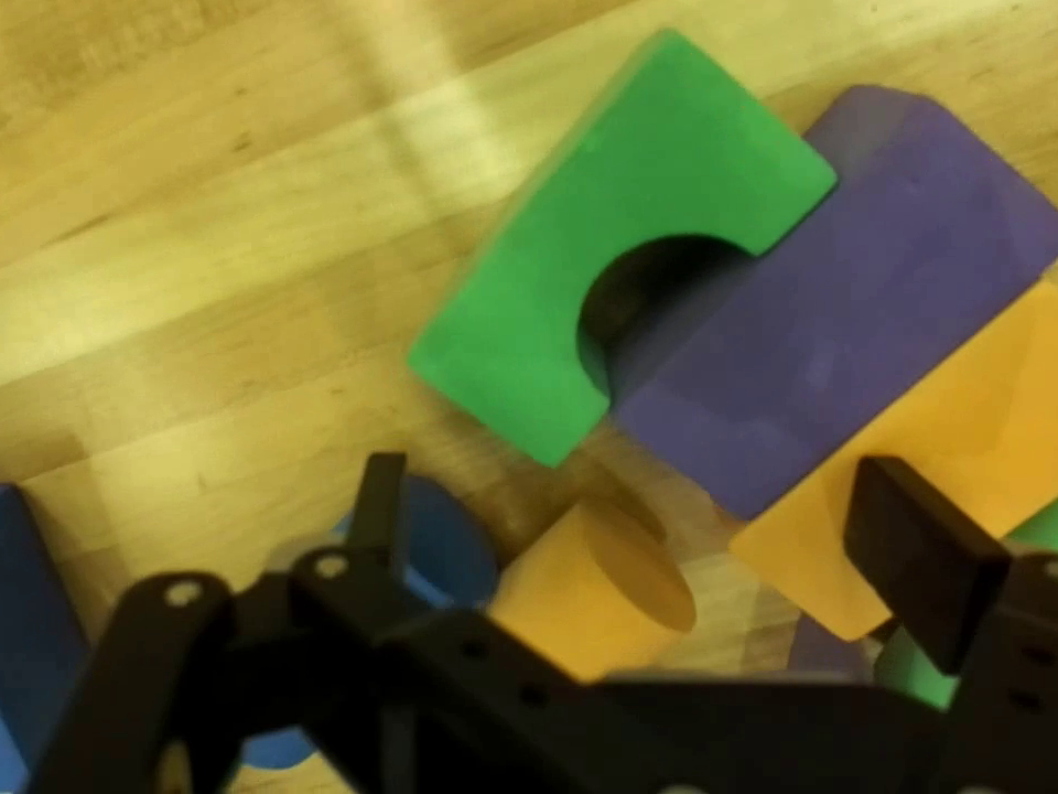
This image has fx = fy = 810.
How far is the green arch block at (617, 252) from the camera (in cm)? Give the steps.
Real size ≈ 7.4 cm
Edge pixels: (474, 416), (754, 97)
Size in the image = √((754 − 474)² + (416 − 97)²) = 424 px
Depth = focal length × real size / size in the image = 810 × 7.4 / 424 = 14.1 cm
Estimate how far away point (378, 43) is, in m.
0.170
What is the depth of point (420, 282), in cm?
19.0
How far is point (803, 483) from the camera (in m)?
0.152
